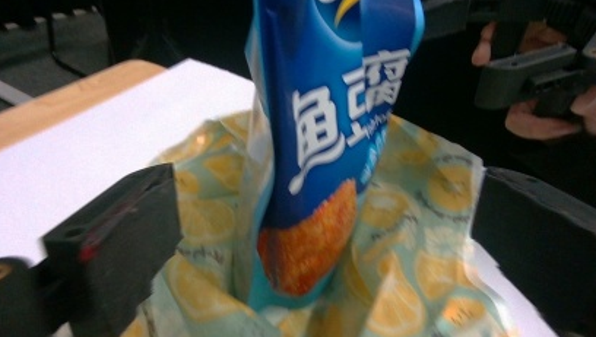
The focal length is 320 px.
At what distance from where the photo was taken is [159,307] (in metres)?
0.148

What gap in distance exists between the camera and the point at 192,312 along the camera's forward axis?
0.139 meters

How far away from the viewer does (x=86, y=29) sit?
1.859 meters

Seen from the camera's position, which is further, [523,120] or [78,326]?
[523,120]

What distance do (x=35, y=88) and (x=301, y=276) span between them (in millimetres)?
1699

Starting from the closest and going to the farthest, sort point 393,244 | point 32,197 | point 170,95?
1. point 393,244
2. point 32,197
3. point 170,95

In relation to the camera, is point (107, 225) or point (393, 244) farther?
point (393, 244)

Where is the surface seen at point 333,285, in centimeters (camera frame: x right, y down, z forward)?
(2.5, 8.2, 22.1)

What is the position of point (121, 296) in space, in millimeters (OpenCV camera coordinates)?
(-36, 27, 65)

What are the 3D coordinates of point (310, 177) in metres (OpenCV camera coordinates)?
(0.005, 0.004, 0.138)

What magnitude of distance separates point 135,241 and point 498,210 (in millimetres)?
88

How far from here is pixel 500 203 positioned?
3.21 inches

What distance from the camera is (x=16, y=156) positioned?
0.282 metres

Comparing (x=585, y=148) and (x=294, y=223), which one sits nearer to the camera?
(x=294, y=223)

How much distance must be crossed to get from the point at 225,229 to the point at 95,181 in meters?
0.142

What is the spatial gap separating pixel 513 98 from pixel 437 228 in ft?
0.426

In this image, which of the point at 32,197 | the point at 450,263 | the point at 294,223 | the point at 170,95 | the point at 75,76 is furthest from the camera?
the point at 75,76

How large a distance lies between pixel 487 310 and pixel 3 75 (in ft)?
6.364

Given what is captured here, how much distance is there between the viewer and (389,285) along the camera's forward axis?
0.158m

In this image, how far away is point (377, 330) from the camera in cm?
14.1

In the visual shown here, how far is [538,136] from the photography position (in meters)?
0.233

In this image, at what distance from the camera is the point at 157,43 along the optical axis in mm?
1278

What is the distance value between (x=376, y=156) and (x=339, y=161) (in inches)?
2.22
